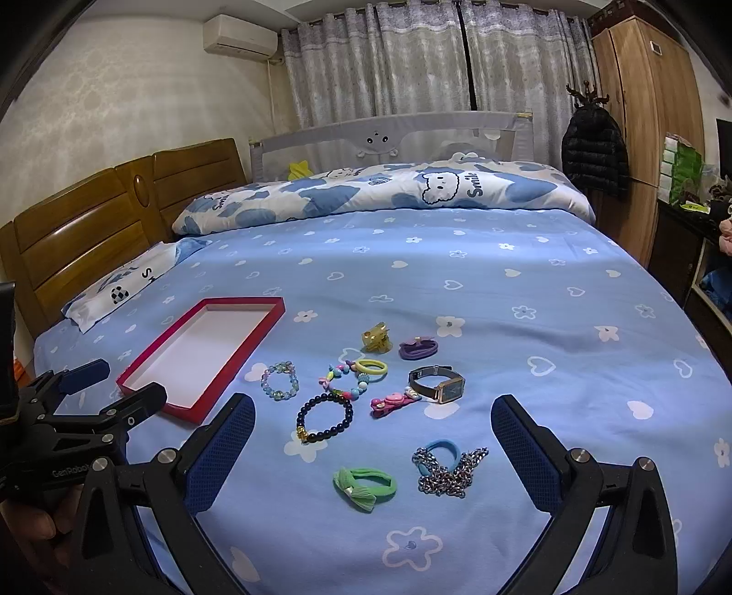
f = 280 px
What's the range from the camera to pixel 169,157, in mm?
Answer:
1139 millimeters
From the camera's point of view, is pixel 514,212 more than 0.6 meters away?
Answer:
yes
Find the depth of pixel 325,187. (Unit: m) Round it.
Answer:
1.16 meters
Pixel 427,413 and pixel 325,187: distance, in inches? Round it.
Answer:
45 inches
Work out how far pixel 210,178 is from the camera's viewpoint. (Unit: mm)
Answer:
1465 millimeters
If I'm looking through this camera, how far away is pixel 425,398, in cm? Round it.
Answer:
30 centimeters
